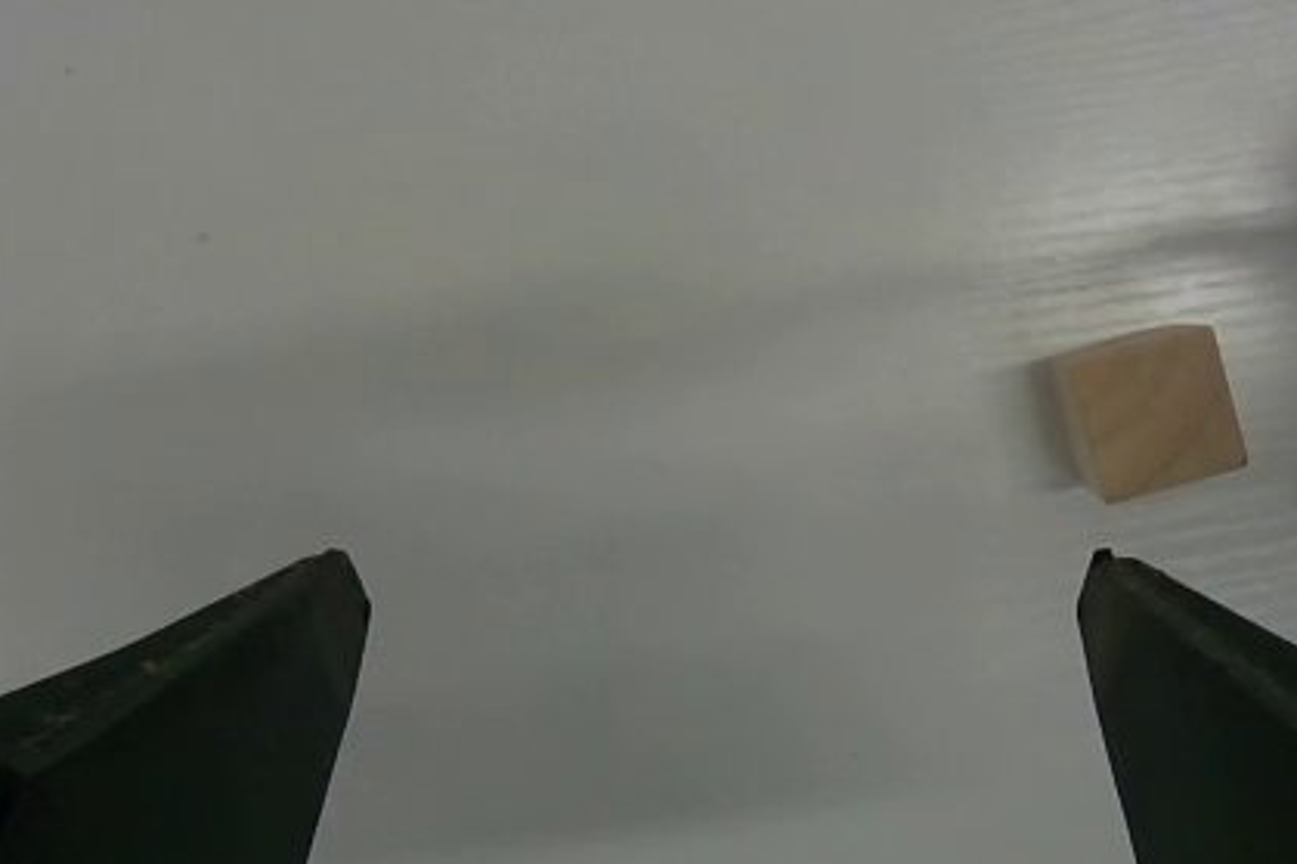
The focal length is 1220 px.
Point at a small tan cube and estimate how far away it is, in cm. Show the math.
Pixel: (1146, 401)
Edge pixels: (1070, 432), (1228, 390)
Size in the image = sqrt((1228 - 1070)^2 + (432 - 390)^2) = 163 px
Physical size ≈ 3.2 cm
Depth = focal length * physical size / size in the image = 1220 * 3.2 / 163 = 24.0 cm
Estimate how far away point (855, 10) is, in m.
0.267
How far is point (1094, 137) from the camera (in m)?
0.265
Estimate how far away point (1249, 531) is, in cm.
27.0
